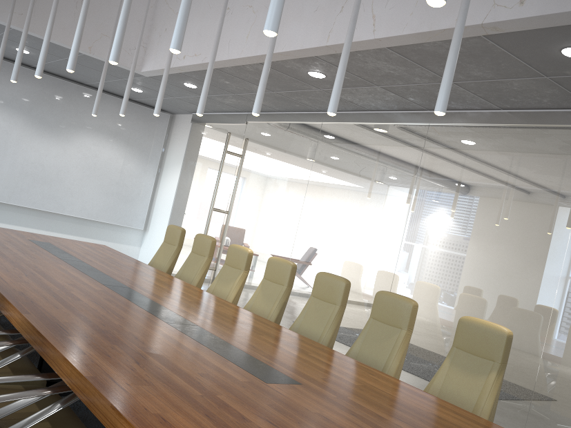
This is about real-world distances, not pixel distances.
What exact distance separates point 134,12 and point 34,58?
2.31 metres

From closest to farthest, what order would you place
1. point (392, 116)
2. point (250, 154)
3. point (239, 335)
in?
point (239, 335) < point (392, 116) < point (250, 154)

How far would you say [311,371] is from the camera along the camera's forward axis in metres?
3.85

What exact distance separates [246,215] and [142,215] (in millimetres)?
3469

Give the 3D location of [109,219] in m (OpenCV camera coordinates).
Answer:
(-3.54, 0.10, 12.26)

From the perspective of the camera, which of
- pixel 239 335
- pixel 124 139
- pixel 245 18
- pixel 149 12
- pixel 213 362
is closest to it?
pixel 213 362

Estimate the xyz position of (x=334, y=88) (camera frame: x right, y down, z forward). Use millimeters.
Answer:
(362, -932, 4543)

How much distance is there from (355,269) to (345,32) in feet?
11.0

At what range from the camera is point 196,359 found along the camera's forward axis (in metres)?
3.46

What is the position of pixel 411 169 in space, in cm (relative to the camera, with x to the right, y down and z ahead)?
(155, -55, 755)

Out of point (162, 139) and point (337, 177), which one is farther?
point (162, 139)

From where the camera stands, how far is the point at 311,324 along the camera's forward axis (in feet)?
18.7

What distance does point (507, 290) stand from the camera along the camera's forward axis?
627 cm

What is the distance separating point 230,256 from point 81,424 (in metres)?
3.84

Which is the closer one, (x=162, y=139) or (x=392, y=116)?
(x=392, y=116)

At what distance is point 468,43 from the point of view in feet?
16.2

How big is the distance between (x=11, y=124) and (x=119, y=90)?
2015mm

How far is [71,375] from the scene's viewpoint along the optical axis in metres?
2.80

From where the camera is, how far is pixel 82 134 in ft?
38.4

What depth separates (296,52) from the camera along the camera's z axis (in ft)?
20.5

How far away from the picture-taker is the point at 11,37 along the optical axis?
350 inches

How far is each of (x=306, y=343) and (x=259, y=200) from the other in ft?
17.5

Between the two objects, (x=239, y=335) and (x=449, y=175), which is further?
(x=449, y=175)
